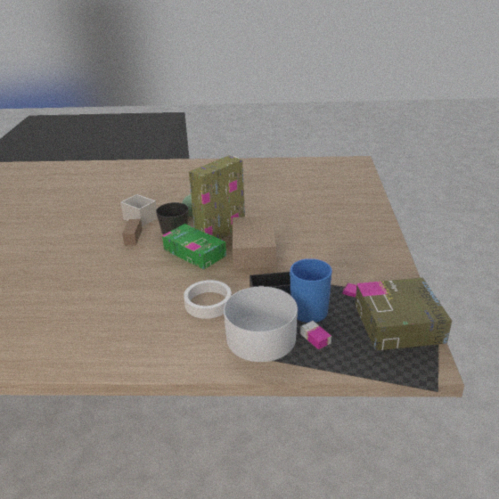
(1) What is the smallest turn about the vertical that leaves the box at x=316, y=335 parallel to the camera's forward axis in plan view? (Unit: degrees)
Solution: 32°
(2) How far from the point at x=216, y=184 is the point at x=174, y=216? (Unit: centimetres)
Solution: 18.6 cm
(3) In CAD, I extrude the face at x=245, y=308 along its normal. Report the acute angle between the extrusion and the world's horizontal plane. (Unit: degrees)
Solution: 2°
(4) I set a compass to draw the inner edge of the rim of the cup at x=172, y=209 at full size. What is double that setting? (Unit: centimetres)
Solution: 7.4 cm
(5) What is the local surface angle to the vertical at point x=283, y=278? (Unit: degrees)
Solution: 0°
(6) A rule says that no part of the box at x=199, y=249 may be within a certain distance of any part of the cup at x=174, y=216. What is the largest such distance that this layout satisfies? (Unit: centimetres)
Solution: 1.2 cm
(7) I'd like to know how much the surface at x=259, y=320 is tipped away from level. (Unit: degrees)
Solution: 0°
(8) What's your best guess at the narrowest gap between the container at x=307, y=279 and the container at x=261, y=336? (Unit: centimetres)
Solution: 1.8 cm
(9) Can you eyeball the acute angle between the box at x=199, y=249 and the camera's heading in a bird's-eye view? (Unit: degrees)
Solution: 47°
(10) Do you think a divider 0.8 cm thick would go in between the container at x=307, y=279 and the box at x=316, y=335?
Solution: yes
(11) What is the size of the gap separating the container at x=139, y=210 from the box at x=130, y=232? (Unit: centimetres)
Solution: 1.8 cm
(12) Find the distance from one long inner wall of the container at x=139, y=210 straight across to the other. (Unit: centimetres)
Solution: 4.9 cm
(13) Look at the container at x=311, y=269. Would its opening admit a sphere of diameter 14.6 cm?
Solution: no
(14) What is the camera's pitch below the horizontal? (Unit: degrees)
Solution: 32°
